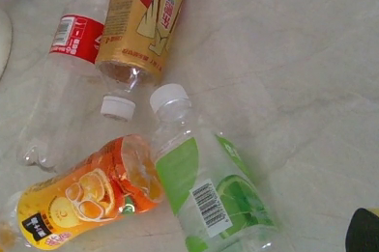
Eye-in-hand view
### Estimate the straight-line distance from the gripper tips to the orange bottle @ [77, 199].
Estimated at 231mm.

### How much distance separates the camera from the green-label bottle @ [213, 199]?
About 246mm.

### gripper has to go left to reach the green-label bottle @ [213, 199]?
no

